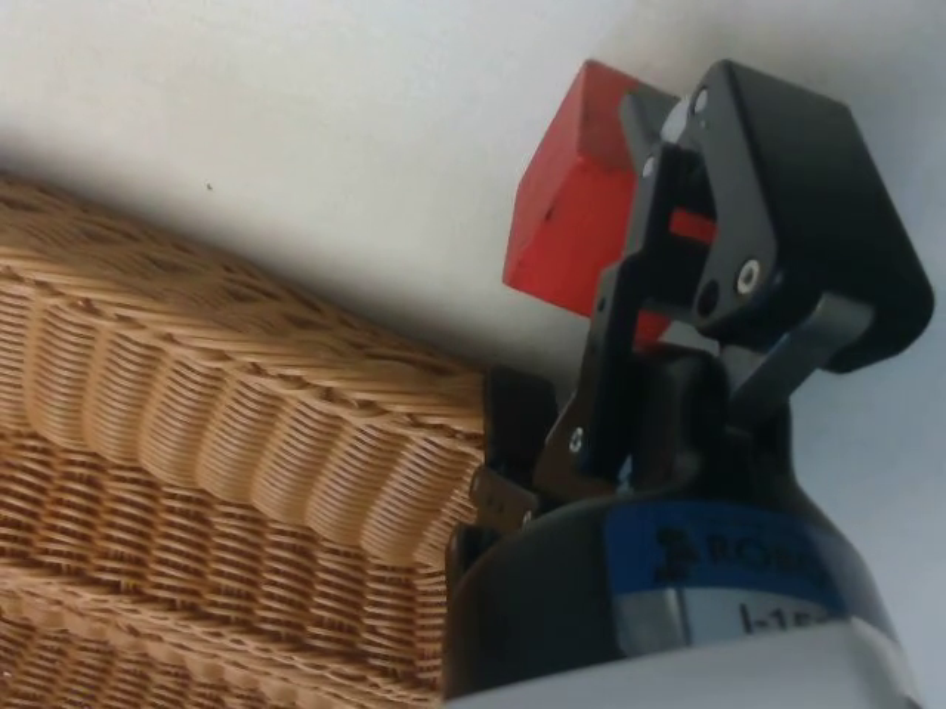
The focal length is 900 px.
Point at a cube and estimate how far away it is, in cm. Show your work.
Location: (583, 222)
Endpoints: (543, 300), (619, 72)
Span in pixels = √((619 - 543)² + (300 - 72)²) = 240 px
Actual span ≈ 6.6 cm
Distance = focal length · actual span / span in pixels = 900 · 6.6 / 240 = 24.8 cm
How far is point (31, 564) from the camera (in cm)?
38.0
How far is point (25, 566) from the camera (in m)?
0.378
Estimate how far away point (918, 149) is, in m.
0.259
